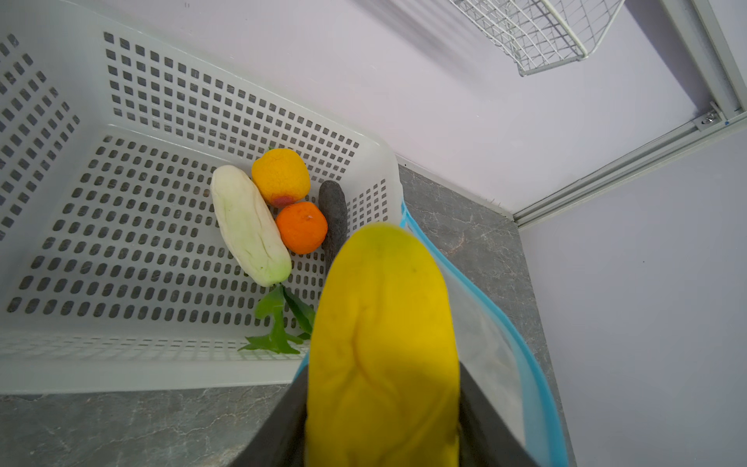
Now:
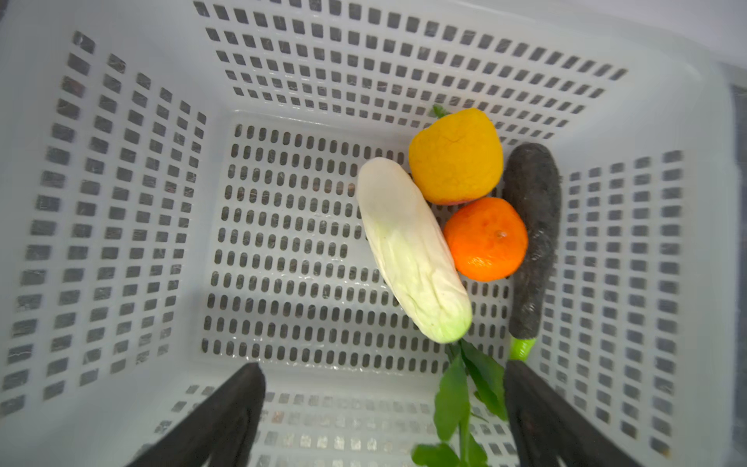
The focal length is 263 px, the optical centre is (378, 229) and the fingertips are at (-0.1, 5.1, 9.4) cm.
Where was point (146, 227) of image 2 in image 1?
out of view
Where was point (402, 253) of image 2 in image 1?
[243, 221]
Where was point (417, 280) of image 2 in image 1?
[251, 237]
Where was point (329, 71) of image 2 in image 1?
[199, 113]
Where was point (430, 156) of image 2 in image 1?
[263, 167]
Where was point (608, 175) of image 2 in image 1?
[365, 195]
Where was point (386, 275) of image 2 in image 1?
[229, 239]
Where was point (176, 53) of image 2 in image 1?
[74, 71]
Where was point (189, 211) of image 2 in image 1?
[40, 180]
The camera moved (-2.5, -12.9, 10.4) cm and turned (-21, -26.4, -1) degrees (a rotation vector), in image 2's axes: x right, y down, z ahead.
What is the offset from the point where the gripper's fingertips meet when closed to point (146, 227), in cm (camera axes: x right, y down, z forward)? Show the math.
In image 1: out of view, so can't triangulate
Depth by eye: about 16.9 cm
Right of the camera = (x - centre x) * depth / focal length = (146 - 378) * 16.9 / 263 = -14.9 cm
Down from the camera = (y - centre y) * depth / focal length = (227 - 229) * 16.9 / 263 = -0.1 cm
Offset = (right, down, depth) - fingertips = (-14.9, -0.1, 16.9) - (-0.1, 5.1, 9.4) = (-14.8, -5.2, 7.5) cm
Between the fingers? no
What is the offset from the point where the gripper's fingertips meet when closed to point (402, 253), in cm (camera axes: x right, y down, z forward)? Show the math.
In image 1: (243, 221)
Lens distortion: small
With the camera's turn undone = (243, 221) rotated by (21, 26.4, 1) degrees = (372, 123)
Shift in y = 123 - 253 = -130 px
Pixels from centre = 123 - 229 = -106 px
Depth = (focal length * move down - pixels from centre * move ahead) / shift = (263 * (-12.9) - (-106) * 10.4) / (-130) = (-3392.7 - (-1102.4)) / (-130) = -2290.3 / (-130) = 17.6 cm
Right of the camera = (x - centre x) * depth / focal length = (402 - 378) * 17.6 / 263 = 1.6 cm
Down from the camera = (y - centre y) * depth / focal length = (253 - 229) * 17.6 / 263 = 1.6 cm
Offset = (right, down, depth) - fingertips = (1.6, 1.6, 17.6) - (-0.1, 5.1, 9.4) = (1.7, -3.5, 8.2) cm
Between the fingers? no
